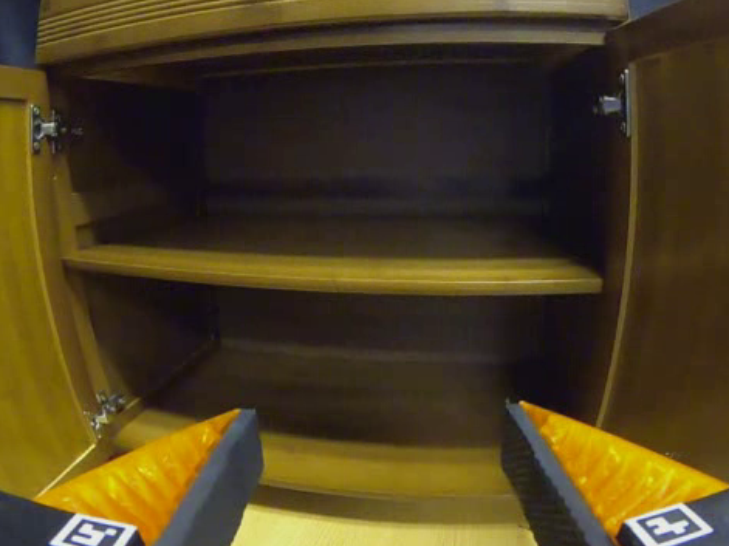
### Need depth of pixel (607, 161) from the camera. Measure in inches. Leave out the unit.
14.7

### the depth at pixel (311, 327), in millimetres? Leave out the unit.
807

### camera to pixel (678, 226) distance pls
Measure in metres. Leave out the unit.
0.274

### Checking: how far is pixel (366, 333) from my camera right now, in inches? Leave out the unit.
31.5

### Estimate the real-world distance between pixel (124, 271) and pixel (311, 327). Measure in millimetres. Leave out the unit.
400

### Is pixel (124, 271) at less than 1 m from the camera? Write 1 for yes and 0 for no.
1

